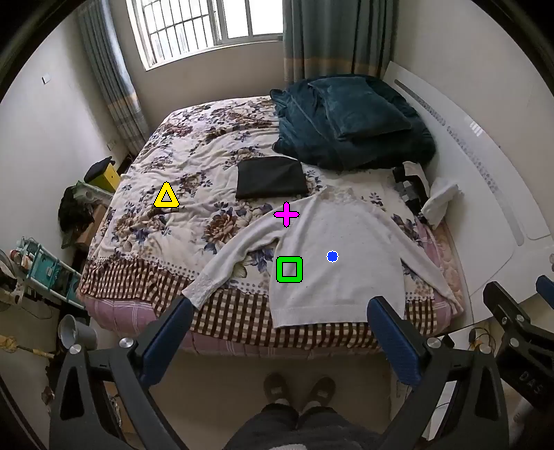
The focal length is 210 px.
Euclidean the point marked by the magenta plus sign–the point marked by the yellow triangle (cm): 59.3
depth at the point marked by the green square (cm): 68.2
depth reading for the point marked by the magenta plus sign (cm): 81.0
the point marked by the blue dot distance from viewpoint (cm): 70.4
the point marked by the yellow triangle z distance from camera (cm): 91.2
